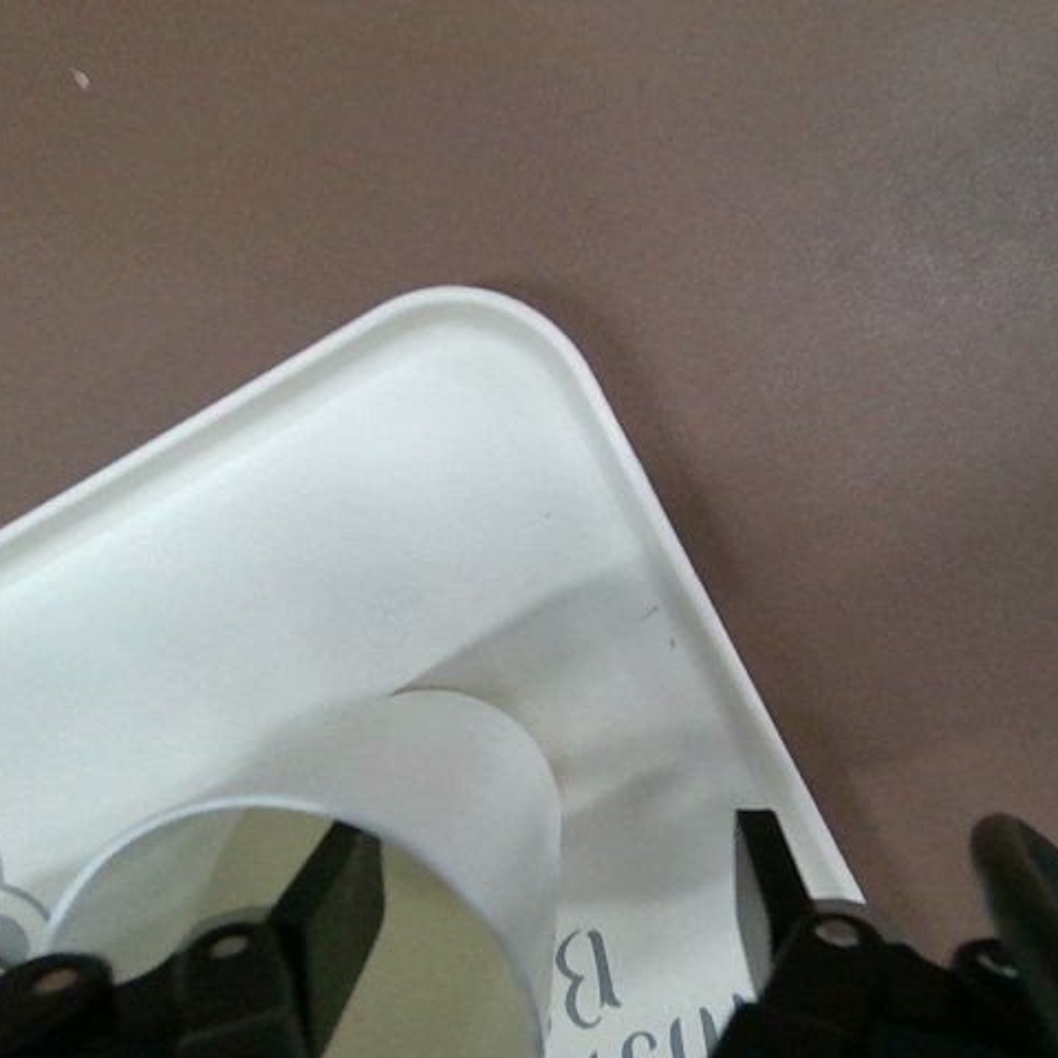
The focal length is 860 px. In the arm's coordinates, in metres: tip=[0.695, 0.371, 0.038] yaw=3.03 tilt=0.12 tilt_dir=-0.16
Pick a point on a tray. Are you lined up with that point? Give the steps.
Tray: pixel (342, 508)
Spot straight below the gripper: (555, 842)
Offset right in the picture: about -0.054 m
Offset up in the picture: about 0.061 m
Picture right, in the arm's axes = (cos(yaw), sin(yaw)) = (cos(3.03), sin(3.03)) = (-0.994, 0.111)
Picture up, in the arm's axes = (-sin(yaw), cos(yaw)) = (-0.111, -0.994)
Move = offset right * picture right + offset up * picture up = -0.054 * (-0.994, 0.111) + 0.061 * (-0.111, -0.994) = (0.047, -0.067) m
New position = tip + move = (0.695, 0.371) + (0.047, -0.067) = (0.742, 0.304) m
Distance to move = sqrt(0.047^2 + (-0.067)^2) = 0.082 m
Lined up (within 0.02 m)? 0.082 >= 0.02, so no
